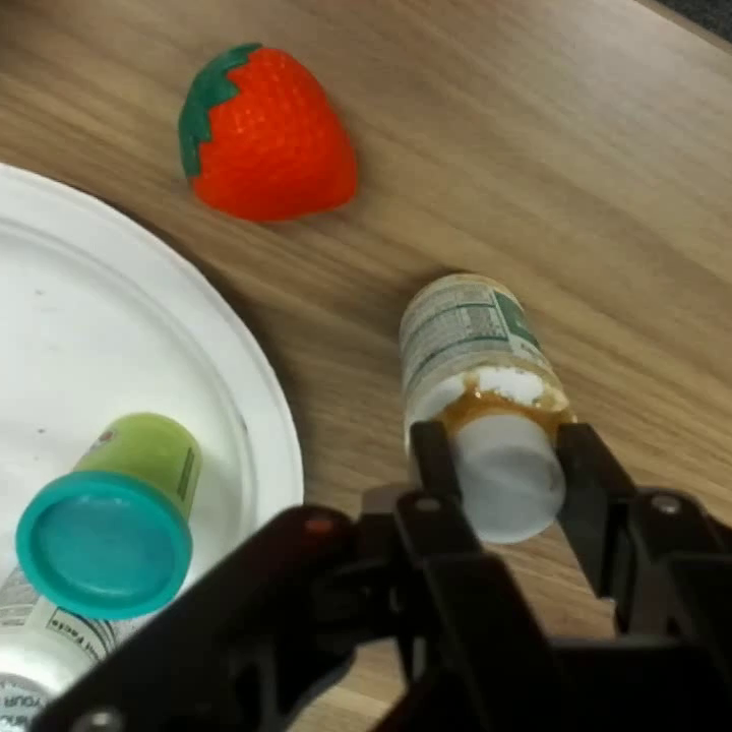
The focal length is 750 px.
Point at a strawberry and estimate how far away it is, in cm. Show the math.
Position in the image: (272, 137)
Edge pixels: (241, 45), (284, 219)
Span in the image = √((284 - 241)² + (219 - 45)²) = 179 px
Physical span ≈ 4.5 cm
Distance = focal length × physical span / span in the image = 750 × 4.5 / 179 = 18.9 cm
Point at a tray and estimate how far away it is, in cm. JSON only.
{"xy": [19, 265], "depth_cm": 24.0}
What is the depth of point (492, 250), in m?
0.24
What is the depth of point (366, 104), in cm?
22.3
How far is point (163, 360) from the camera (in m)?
0.25
